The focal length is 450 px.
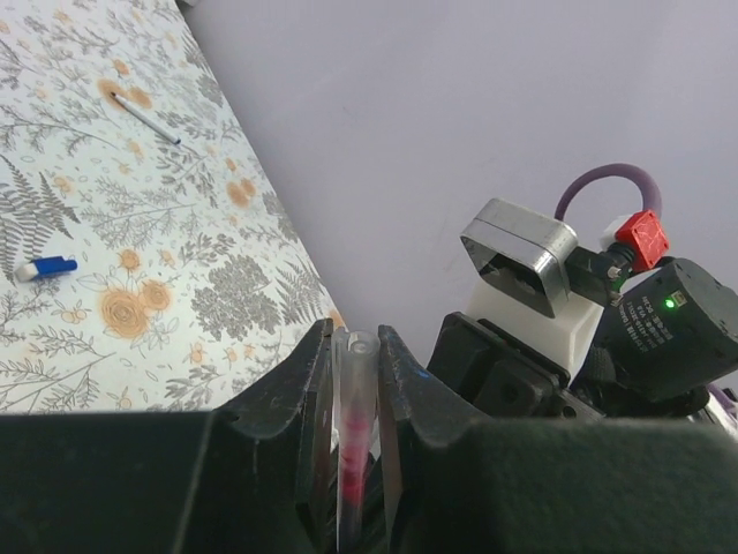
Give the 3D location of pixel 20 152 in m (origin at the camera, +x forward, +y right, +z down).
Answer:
(0.358, -0.272, -0.103)

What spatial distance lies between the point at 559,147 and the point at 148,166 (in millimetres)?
528

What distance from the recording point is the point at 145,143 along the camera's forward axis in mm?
497

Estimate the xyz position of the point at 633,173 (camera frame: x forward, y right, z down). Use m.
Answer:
(0.215, 0.132, -0.052)

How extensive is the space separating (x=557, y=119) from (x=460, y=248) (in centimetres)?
22.2

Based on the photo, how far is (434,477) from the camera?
0.05 m

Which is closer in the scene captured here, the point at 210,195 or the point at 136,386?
the point at 136,386

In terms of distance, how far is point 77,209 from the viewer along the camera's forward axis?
381mm

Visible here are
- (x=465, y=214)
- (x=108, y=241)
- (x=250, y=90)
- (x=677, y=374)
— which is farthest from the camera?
(x=250, y=90)

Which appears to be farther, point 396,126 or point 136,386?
point 396,126

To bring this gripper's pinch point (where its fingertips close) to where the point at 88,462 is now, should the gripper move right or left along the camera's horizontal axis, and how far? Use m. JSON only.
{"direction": "left", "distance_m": 0.018}

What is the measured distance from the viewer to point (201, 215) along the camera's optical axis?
52.6 cm

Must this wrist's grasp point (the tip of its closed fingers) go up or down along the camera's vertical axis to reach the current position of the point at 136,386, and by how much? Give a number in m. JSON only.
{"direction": "down", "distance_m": 0.065}

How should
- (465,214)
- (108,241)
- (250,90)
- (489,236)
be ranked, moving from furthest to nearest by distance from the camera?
1. (250,90)
2. (465,214)
3. (108,241)
4. (489,236)

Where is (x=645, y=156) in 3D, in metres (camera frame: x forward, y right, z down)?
(0.591, 0.377, -0.165)

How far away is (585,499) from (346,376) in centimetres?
10.4

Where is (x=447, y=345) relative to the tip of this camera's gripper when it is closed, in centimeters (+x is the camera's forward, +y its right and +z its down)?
(5.7, 4.1, 1.1)

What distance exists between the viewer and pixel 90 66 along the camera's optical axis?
0.47 meters

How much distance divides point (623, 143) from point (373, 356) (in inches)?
24.36

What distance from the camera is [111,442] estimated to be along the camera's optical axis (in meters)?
0.03

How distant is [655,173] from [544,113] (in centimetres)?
16.5

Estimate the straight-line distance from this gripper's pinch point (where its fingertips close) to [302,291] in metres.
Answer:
0.51

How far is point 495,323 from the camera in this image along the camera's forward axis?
214mm

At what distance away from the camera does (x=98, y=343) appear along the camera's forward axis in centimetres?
34.3

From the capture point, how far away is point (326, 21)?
27.46 inches

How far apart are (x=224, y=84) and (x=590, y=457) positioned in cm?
84.9

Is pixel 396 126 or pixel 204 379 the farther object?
pixel 396 126
